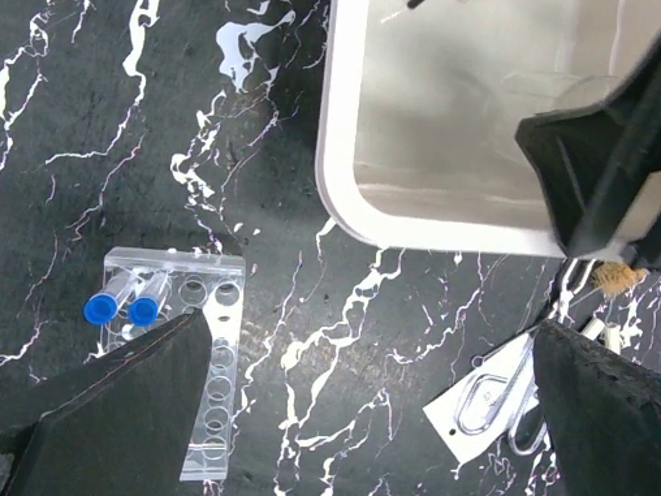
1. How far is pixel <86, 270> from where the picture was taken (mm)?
Around 343 mm
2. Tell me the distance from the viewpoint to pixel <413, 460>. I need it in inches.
Around 16.0 in
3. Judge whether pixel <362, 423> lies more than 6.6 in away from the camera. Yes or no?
Yes
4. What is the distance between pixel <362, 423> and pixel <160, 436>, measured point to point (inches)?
Around 11.6 in
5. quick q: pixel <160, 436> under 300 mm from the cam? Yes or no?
Yes
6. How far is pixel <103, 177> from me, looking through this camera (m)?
Around 0.336 m
